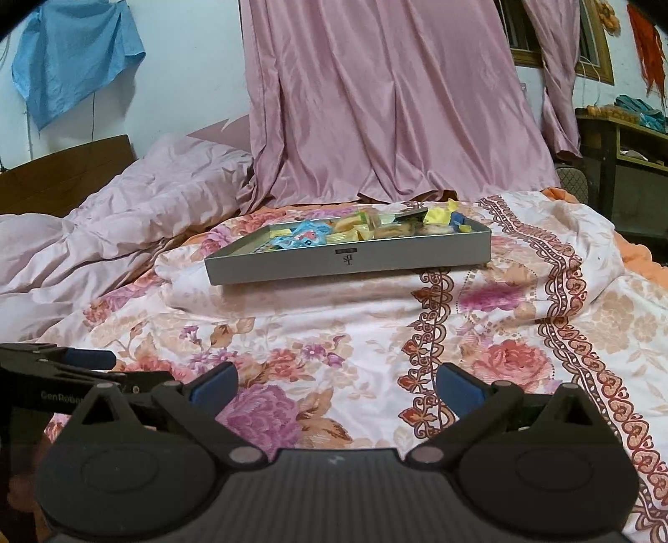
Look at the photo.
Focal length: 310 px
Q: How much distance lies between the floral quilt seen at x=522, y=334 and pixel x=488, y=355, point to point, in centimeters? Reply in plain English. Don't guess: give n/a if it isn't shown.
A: That's roughly 5.5 cm.
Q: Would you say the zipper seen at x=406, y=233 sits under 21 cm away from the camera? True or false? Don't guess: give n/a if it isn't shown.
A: n/a
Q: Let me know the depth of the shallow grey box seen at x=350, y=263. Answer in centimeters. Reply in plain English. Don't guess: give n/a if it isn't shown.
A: I'd say 33.9 cm.
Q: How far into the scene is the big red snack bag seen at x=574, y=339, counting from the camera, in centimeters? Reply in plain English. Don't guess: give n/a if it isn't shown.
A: n/a
